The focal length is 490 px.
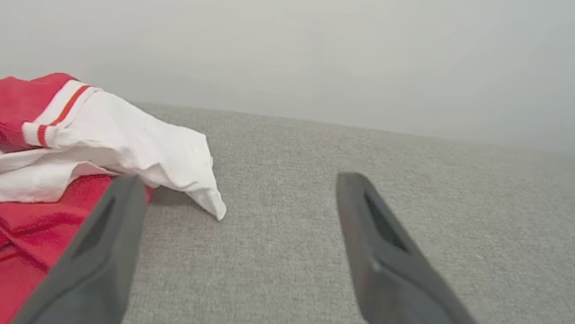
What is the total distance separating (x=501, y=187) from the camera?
1.285 ft

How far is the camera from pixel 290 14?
1.911ft

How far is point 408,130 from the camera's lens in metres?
0.69

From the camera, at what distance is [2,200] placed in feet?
0.78

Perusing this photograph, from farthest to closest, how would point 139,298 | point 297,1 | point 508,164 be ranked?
1. point 297,1
2. point 508,164
3. point 139,298

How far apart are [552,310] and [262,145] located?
21.6 cm

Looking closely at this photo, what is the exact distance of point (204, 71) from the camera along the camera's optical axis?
61.4 cm

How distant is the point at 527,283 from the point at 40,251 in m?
0.27

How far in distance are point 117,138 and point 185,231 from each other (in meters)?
0.07

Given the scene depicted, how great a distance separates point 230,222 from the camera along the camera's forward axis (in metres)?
0.31

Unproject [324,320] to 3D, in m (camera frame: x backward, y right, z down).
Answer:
(-0.259, 0.018, 0.080)

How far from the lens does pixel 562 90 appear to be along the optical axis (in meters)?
0.68

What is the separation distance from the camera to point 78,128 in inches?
10.12

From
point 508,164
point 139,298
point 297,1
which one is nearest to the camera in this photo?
point 139,298

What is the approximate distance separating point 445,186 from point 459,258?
0.08 metres

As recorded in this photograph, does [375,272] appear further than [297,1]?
No

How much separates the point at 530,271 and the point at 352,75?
0.37 m

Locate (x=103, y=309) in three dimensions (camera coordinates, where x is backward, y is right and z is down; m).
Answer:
(-0.080, -0.030, 0.024)

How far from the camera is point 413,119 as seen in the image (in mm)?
680

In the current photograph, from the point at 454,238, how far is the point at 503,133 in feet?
1.43

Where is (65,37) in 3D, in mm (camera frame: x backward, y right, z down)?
(-574, -277, -154)

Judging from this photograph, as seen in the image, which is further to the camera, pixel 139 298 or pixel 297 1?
pixel 297 1

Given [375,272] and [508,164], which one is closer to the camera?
[375,272]
